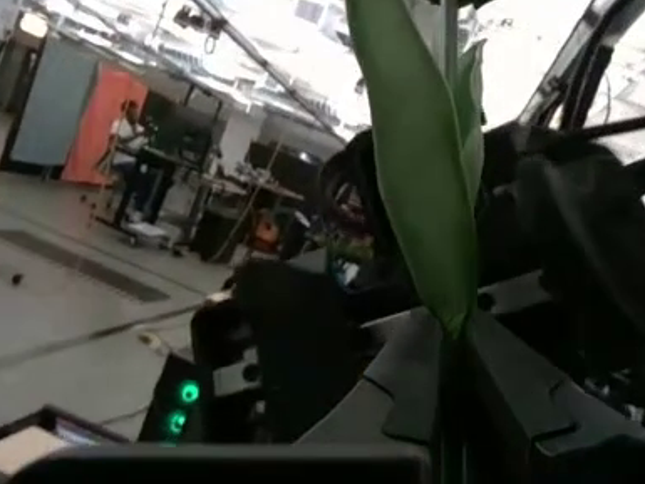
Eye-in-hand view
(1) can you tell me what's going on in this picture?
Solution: a dark gripper is up close to a leafy plant in a big, bright workshop, with someone at a desk in the background.
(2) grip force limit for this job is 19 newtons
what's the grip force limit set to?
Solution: it's set to 19 newtons.
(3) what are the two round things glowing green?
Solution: small indicator lights
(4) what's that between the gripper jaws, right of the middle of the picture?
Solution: it's a plant leaf.
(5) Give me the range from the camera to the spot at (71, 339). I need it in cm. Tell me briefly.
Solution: Estimated at 313 cm.
